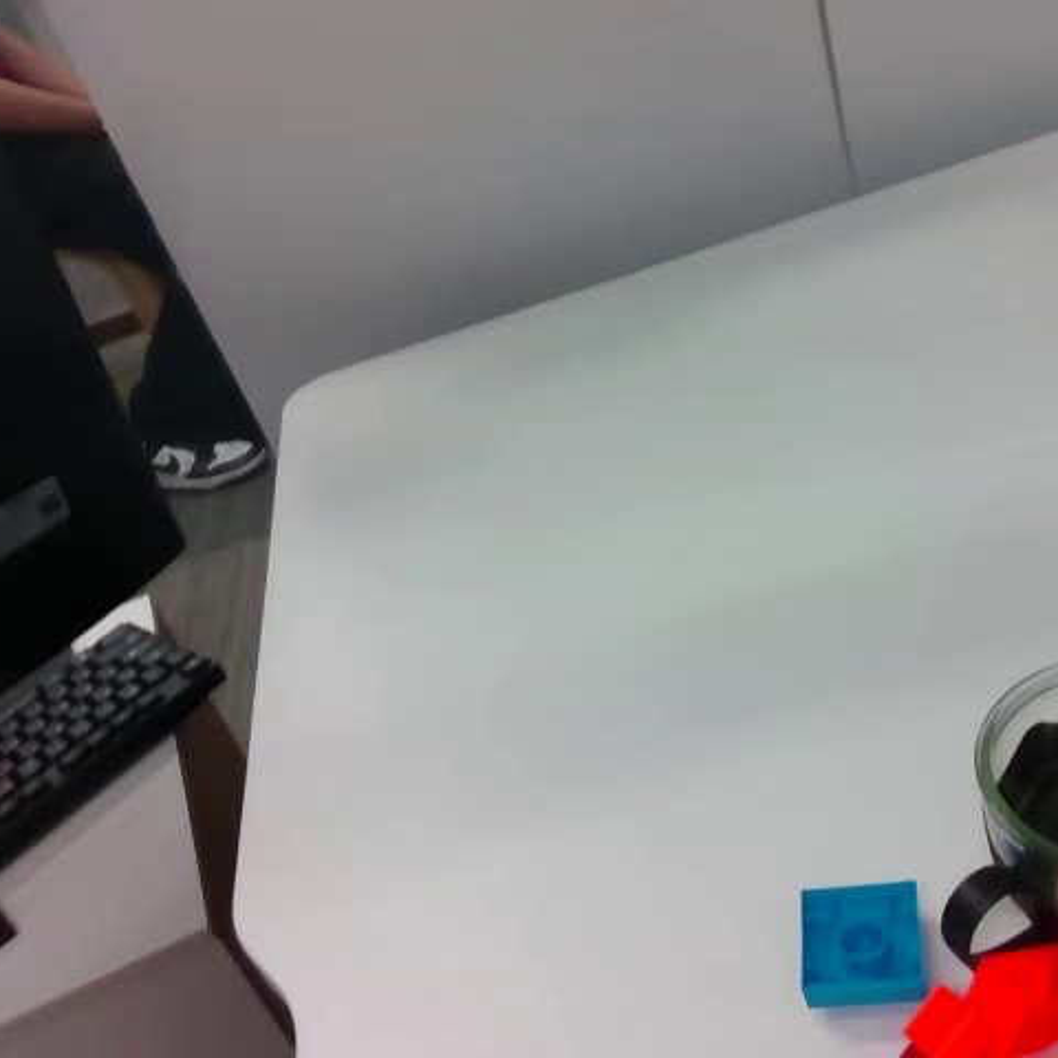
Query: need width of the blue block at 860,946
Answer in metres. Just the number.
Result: 0.032
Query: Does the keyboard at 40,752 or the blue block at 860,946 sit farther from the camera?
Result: keyboard
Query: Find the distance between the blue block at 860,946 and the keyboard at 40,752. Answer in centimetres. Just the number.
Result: 63.8
